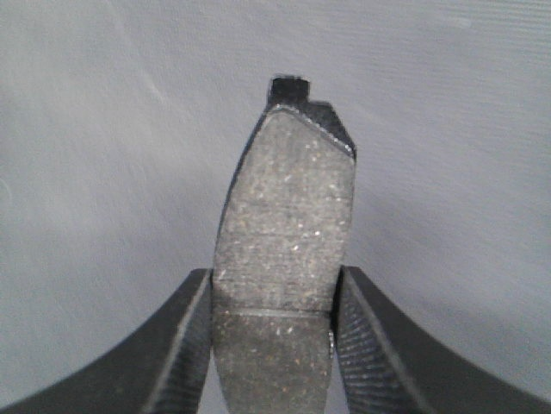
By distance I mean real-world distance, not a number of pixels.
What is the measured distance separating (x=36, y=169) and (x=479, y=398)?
22.8 centimetres

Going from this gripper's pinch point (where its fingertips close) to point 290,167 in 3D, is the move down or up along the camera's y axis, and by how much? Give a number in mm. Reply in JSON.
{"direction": "up", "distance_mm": 37}

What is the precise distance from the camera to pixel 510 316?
0.584ft

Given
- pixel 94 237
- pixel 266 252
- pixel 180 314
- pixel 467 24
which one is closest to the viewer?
pixel 180 314

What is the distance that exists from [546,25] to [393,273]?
11.8 cm

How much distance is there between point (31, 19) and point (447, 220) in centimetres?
22.7

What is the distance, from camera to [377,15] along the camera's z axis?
18.5cm

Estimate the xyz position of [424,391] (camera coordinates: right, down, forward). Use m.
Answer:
(0.022, 0.029, 0.064)

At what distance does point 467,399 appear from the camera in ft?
0.201

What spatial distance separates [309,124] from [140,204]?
130mm

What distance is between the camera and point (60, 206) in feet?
0.731

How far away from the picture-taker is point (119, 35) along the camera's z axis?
8.34 inches

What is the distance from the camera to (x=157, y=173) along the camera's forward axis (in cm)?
21.0

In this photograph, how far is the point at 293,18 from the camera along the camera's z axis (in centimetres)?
19.3

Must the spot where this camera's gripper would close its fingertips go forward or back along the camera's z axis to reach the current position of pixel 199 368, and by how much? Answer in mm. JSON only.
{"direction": "back", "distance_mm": 22}

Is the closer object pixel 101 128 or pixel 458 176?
pixel 458 176

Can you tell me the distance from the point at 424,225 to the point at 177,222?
11.5 cm

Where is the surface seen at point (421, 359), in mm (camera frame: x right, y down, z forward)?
(25, 29, 74)

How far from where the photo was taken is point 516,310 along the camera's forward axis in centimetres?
17.8

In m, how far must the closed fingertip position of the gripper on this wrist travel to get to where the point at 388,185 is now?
0.089

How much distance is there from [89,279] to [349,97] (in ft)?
0.516

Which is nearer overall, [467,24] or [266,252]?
[266,252]

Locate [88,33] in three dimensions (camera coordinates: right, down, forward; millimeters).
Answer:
(-93, -80, 215)

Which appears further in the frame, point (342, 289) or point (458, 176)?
point (458, 176)

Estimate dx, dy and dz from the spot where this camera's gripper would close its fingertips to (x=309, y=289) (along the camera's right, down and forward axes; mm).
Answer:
(9, -4, -6)

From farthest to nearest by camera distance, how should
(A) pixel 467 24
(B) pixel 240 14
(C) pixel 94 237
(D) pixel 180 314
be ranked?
(C) pixel 94 237
(B) pixel 240 14
(A) pixel 467 24
(D) pixel 180 314

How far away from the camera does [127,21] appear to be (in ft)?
0.691
